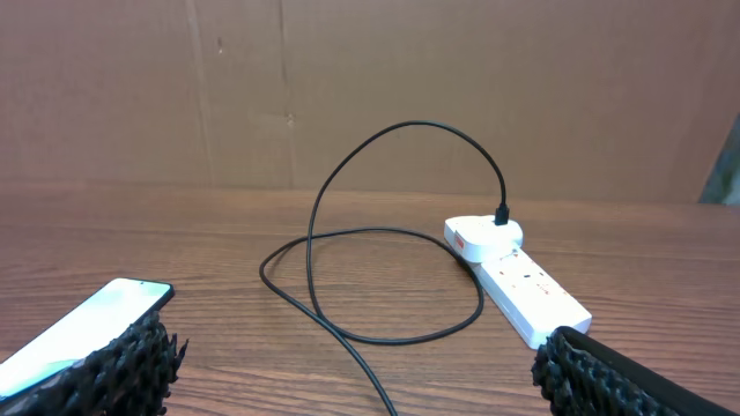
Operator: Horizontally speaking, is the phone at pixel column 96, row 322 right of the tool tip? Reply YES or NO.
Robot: NO.
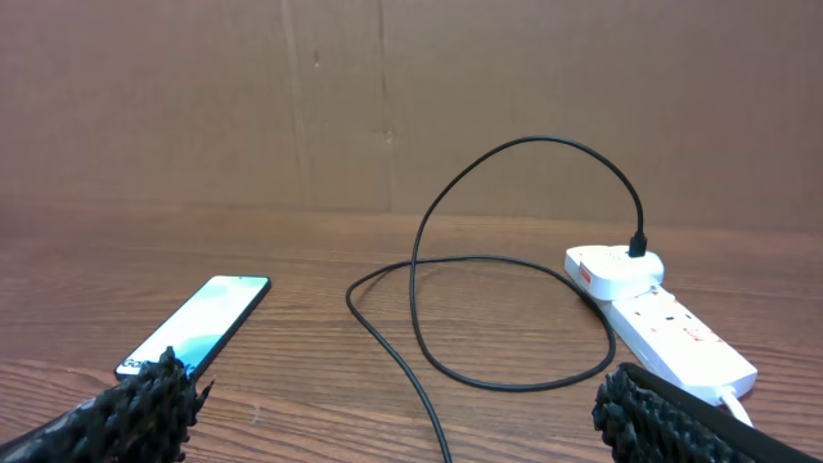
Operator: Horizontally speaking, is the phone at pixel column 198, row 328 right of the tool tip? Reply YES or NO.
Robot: NO.
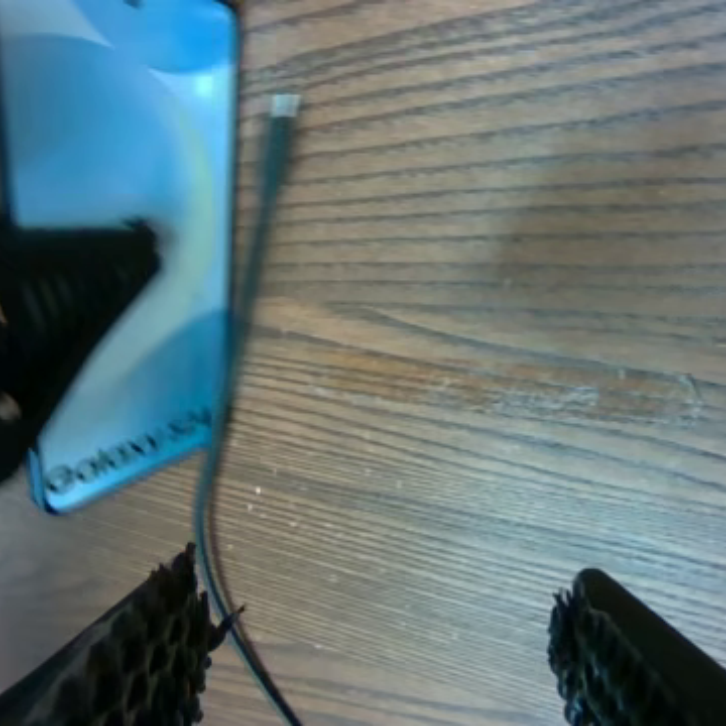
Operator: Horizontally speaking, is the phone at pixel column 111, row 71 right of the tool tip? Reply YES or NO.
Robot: NO.
